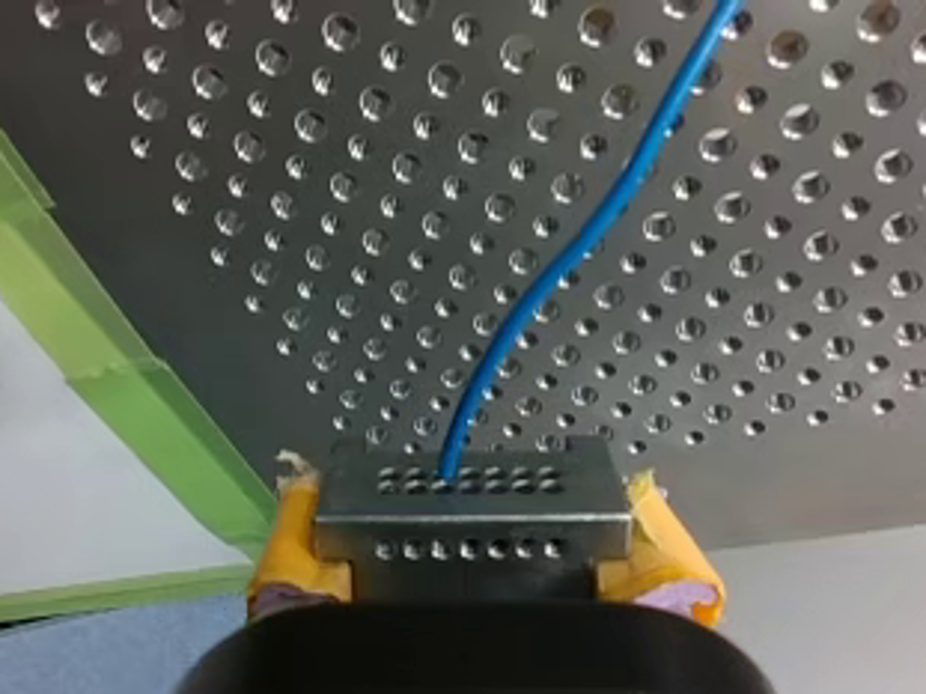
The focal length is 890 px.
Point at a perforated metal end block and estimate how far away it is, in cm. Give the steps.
Pixel: (504, 531)
Edges: (316, 521), (629, 517)
Size in the image = sqrt((629 - 316)**2 + (521 - 517)**2) = 313 px
Actual size ~ 4.0 cm
Distance from the camera = focal length * actual size / size in the image = 890 * 4.0 / 313 = 11.4 cm
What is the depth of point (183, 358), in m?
0.320
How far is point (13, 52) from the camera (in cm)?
24.2
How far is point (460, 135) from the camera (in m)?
0.242
